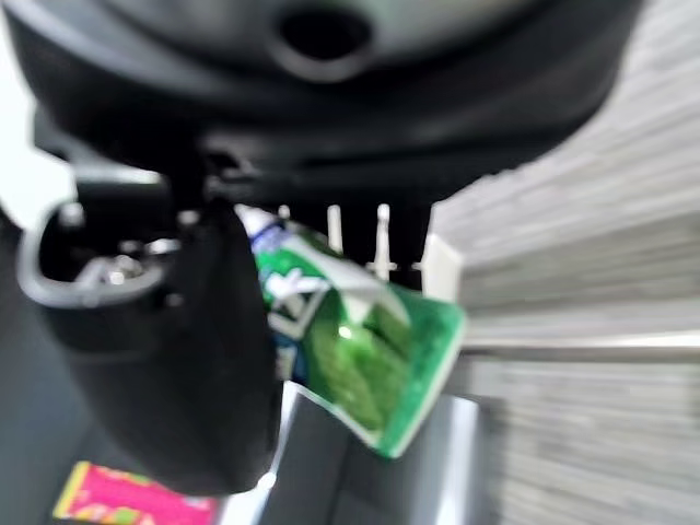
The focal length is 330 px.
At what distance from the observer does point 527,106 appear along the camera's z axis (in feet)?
0.175

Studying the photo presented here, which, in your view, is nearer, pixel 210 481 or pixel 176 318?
pixel 176 318

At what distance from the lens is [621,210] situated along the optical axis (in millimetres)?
810

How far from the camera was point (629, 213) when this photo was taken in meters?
0.799

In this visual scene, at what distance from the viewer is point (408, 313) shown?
0.088 m

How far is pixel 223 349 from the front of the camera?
0.069 m

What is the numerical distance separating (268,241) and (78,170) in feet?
0.151

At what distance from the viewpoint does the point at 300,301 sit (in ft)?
0.289

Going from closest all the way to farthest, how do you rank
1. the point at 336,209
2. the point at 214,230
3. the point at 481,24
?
the point at 481,24 < the point at 214,230 < the point at 336,209

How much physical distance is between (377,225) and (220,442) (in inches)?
3.45

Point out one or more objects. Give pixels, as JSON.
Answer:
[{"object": "green can", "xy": [366, 350]}]

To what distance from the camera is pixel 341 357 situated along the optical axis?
86 mm

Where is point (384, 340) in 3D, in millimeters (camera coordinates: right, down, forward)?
(9, 18, 86)

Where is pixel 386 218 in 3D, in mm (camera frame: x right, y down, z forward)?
(15, -22, 133)

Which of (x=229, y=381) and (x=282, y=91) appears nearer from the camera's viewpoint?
(x=282, y=91)

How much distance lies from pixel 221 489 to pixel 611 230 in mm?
1012

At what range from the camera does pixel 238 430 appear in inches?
3.16
